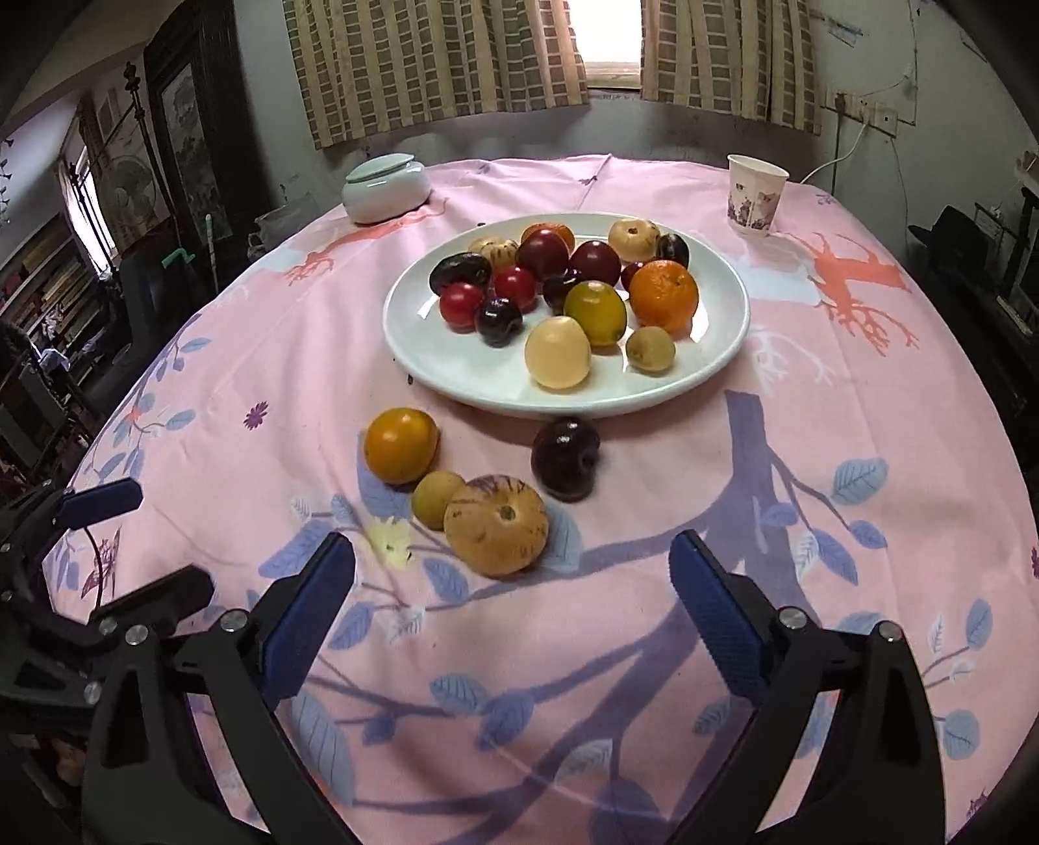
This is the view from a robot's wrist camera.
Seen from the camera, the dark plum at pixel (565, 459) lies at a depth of 17.4 centimetres.
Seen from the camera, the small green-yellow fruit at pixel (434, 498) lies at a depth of 17.5 centimetres.
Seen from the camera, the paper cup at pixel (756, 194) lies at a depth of 31.3 centimetres.
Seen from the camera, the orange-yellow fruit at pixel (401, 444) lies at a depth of 18.8 centimetres.
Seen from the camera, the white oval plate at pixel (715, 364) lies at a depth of 18.3 centimetres.
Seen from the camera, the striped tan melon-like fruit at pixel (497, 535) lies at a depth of 14.7 centimetres.
